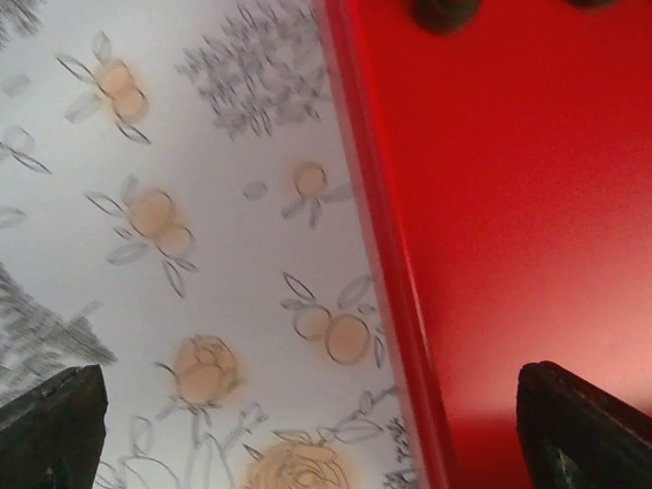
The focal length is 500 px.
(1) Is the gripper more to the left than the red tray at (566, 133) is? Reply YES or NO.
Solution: YES
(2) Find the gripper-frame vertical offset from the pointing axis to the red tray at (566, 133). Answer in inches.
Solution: up by 1.4 inches
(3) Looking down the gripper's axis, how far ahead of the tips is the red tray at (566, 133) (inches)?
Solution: about 2.0 inches
